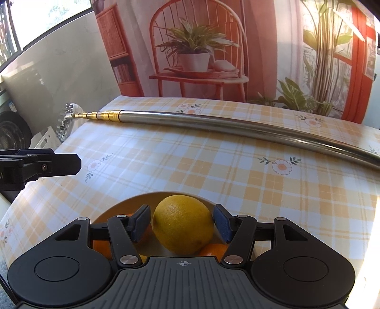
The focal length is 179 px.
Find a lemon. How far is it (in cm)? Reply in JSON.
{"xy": [183, 223], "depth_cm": 11.3}
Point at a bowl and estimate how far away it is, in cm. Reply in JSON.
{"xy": [123, 204], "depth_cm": 20.2}
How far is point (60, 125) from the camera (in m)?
0.573
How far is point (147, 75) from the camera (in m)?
0.788
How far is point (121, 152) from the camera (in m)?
0.320
